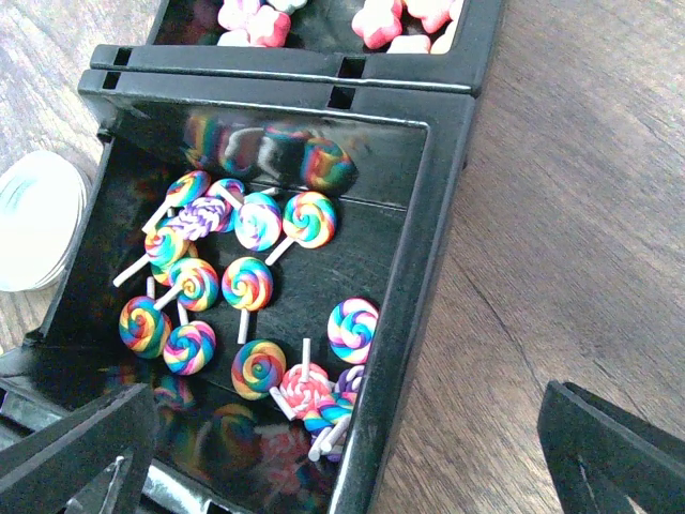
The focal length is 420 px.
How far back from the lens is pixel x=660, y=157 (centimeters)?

Estimated at 15.4 centimeters.

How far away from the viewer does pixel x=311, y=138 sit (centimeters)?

Pixel x=311, y=138 sits about 13.2 centimeters away.

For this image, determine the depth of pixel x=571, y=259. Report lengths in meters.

The camera is 0.158 meters from pixel x=571, y=259.

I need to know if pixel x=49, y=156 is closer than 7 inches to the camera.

No.

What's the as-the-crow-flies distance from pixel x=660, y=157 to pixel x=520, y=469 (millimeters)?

126 millimeters

